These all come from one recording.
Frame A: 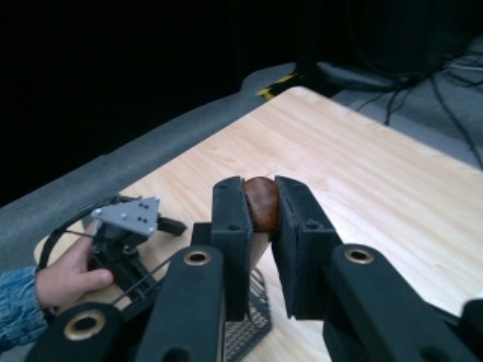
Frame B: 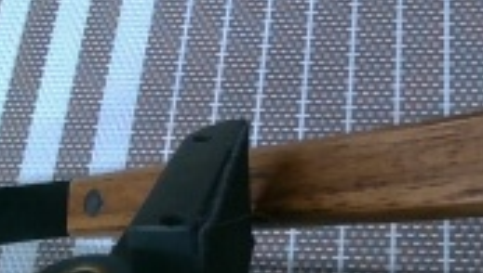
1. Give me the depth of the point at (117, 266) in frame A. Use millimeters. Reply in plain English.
The point at (117, 266) in frame A is at a depth of 376 mm.
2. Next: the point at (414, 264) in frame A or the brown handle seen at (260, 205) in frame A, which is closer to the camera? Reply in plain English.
Of the point at (414, 264) in frame A and the brown handle seen at (260, 205) in frame A, nearest the camera position is the brown handle seen at (260, 205) in frame A.
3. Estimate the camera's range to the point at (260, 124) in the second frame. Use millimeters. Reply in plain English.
The photo places the point at (260, 124) in the second frame at a depth of 167 mm.
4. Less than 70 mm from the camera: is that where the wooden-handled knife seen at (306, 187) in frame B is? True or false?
False
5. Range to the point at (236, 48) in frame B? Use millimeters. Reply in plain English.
The range from the camera to the point at (236, 48) in frame B is 177 mm.
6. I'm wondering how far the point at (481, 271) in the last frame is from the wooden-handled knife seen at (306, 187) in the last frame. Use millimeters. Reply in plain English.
The segment joining the wooden-handled knife seen at (306, 187) in the last frame and the point at (481, 271) in the last frame has a length of 60 mm.
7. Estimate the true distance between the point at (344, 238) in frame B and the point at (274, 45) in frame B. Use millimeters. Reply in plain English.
The point at (344, 238) in frame B and the point at (274, 45) in frame B are 59 mm apart.
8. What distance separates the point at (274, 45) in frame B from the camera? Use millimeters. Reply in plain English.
In camera coordinates, the point at (274, 45) in frame B has a depth of 173 mm.
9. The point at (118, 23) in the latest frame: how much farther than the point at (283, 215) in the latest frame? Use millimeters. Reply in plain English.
The additional distance from the camera to the point at (118, 23) in the latest frame, beyond the point at (283, 215) in the latest frame, is 90 mm.
